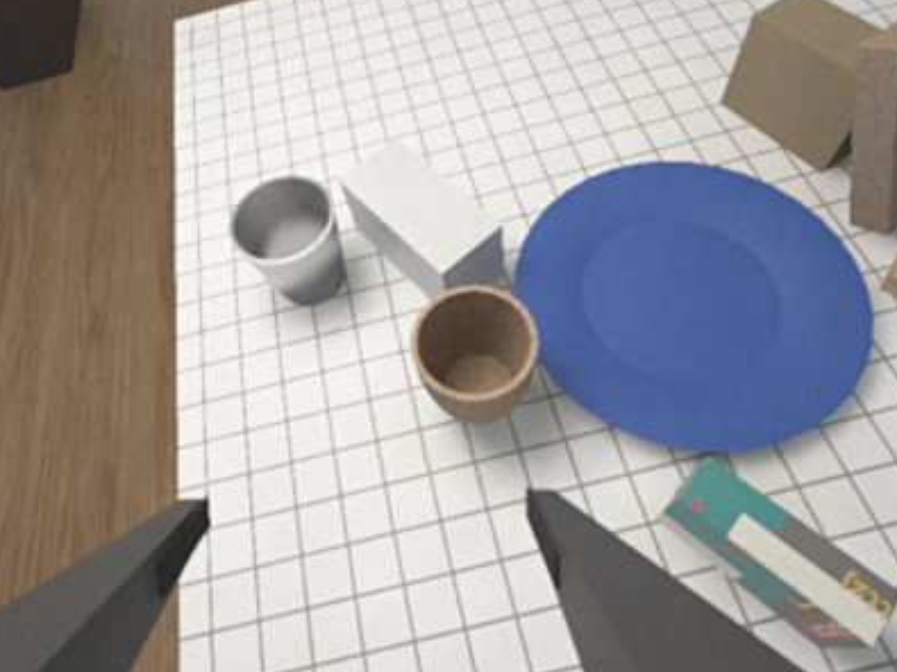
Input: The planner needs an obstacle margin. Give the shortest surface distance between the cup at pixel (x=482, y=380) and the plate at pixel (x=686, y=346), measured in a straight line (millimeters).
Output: 12 millimetres
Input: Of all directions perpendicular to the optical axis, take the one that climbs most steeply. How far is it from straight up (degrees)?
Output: 64 degrees
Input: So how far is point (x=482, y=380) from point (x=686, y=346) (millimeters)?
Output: 132 millimetres
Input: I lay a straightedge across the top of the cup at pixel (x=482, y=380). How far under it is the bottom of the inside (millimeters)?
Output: 69 millimetres
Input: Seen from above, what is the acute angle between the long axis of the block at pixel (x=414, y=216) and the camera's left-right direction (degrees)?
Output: 48 degrees
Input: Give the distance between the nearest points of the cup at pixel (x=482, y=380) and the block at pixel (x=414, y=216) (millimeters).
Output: 23 millimetres
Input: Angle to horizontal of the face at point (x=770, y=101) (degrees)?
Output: 90 degrees
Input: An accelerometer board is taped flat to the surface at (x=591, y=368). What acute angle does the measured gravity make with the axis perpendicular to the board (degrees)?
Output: 12 degrees
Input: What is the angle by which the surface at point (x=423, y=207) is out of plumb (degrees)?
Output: 90 degrees
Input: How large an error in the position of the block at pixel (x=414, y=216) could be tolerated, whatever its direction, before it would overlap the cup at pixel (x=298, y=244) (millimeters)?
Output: 17 millimetres
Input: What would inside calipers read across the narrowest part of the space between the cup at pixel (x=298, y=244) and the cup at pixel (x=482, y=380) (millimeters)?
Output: 84 millimetres
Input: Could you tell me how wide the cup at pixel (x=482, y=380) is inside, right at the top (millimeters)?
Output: 62 millimetres
